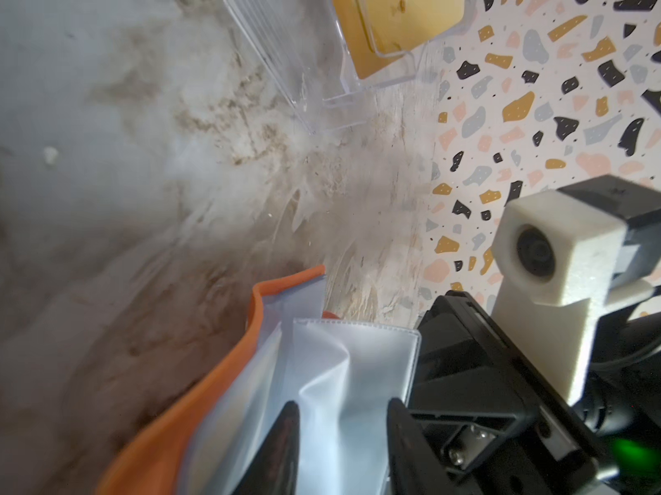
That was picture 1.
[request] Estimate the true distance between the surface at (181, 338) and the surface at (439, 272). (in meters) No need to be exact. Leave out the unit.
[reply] 0.66
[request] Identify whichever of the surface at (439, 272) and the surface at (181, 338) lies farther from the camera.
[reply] surface at (439, 272)
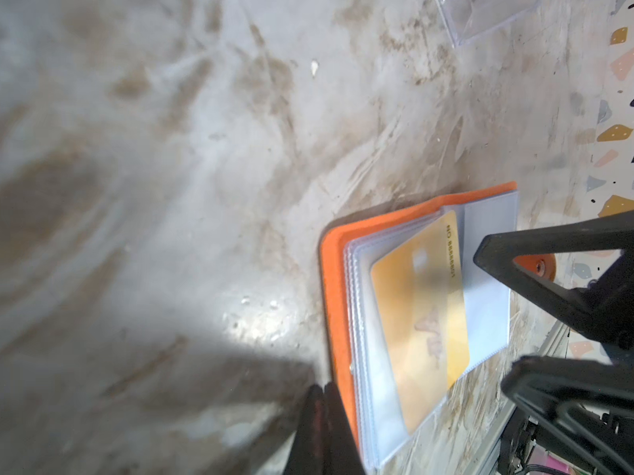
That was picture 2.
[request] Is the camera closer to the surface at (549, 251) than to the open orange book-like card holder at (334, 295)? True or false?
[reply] False.
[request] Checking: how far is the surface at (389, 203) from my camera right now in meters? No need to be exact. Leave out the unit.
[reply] 0.11
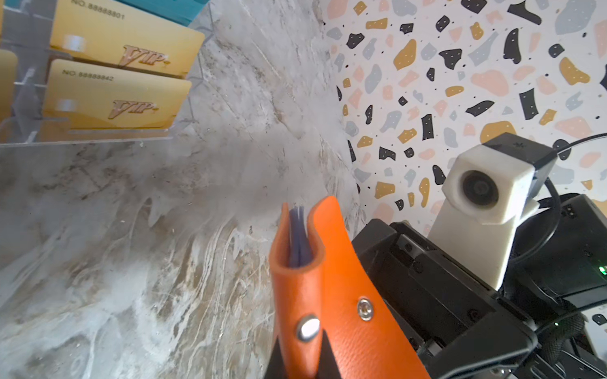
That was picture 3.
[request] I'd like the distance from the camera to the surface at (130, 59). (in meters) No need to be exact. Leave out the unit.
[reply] 0.17
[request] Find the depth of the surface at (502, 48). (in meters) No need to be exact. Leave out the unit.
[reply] 0.56
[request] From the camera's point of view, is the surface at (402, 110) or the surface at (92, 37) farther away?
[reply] surface at (402, 110)
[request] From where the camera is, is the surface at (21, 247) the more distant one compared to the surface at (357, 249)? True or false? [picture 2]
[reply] False.
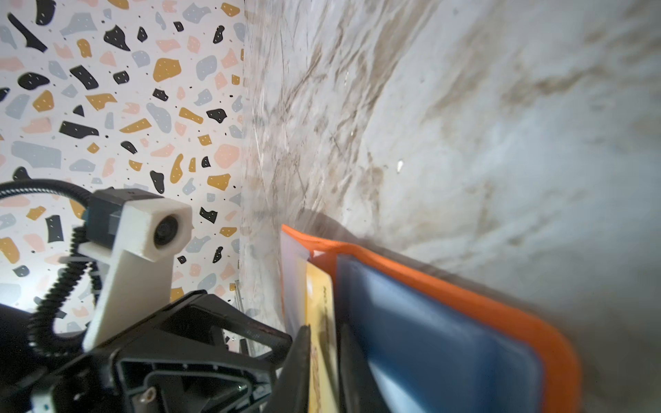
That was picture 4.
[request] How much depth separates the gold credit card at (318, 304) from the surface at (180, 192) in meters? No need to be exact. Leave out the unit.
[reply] 0.46
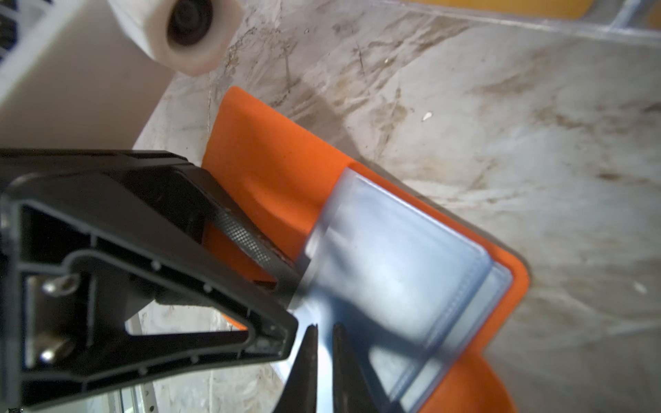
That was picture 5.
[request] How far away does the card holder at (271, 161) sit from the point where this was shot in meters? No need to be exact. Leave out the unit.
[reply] 0.12
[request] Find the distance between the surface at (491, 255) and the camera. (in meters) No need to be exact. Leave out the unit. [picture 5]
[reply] 0.08
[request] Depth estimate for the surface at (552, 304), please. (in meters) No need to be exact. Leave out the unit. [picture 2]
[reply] 0.13
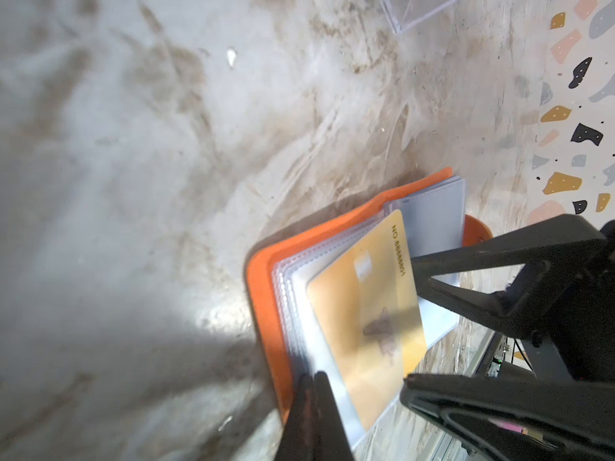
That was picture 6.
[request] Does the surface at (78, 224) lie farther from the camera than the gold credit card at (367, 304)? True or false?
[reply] False.
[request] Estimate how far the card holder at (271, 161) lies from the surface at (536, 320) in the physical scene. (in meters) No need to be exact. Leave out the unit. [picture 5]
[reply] 0.12
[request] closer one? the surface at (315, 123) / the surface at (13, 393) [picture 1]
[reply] surface at (13, 393)
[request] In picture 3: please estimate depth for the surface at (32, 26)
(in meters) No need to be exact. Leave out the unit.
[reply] 0.13
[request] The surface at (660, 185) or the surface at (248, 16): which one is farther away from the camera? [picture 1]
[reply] surface at (660, 185)
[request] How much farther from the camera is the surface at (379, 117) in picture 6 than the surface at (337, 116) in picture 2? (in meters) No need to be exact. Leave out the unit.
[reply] 0.03
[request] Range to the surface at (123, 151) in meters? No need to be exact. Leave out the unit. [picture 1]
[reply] 0.08
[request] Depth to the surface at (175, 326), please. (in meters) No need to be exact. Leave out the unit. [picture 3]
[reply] 0.22
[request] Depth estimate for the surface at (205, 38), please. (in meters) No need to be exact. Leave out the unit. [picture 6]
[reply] 0.07
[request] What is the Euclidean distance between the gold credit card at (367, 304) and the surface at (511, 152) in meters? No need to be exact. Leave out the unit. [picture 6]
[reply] 0.35
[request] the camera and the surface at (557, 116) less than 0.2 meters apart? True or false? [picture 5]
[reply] True.
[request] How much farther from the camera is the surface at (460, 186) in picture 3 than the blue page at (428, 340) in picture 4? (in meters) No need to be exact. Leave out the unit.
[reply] 0.10
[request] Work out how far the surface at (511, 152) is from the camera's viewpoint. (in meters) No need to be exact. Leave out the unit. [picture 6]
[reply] 0.33
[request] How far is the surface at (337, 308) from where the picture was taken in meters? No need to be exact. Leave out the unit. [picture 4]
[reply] 0.11
